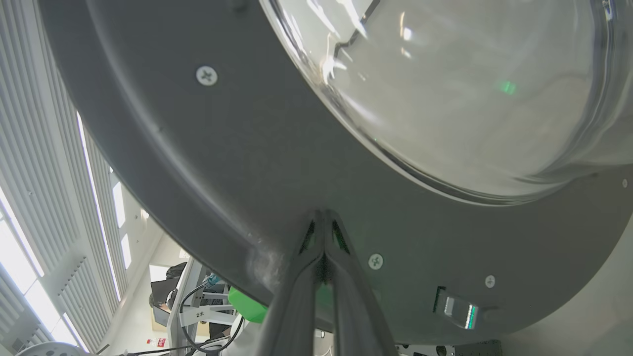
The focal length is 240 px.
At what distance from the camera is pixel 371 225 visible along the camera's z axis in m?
0.10

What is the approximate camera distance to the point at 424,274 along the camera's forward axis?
0.358 ft

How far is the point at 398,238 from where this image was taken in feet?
0.35
